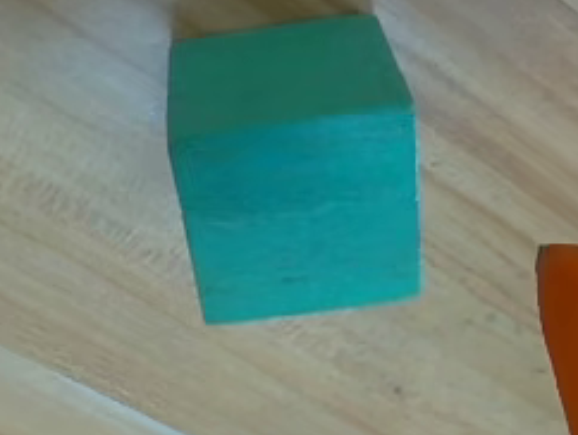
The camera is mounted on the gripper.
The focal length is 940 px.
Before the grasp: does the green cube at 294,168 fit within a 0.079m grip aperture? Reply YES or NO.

YES

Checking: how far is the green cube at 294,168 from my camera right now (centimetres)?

It's roughly 15.5cm from the lens.

